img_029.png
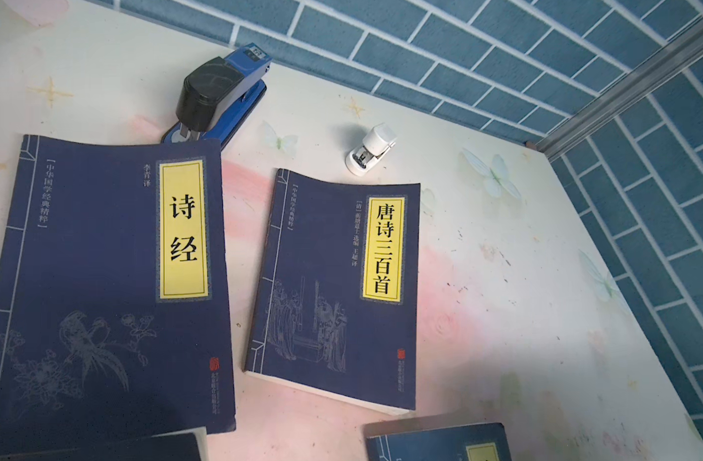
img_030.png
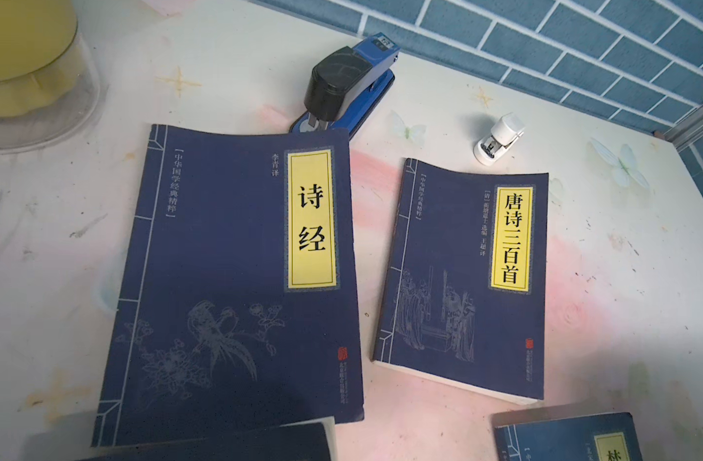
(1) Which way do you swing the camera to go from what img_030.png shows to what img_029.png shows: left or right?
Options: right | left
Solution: right
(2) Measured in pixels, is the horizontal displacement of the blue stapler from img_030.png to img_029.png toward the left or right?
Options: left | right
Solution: left
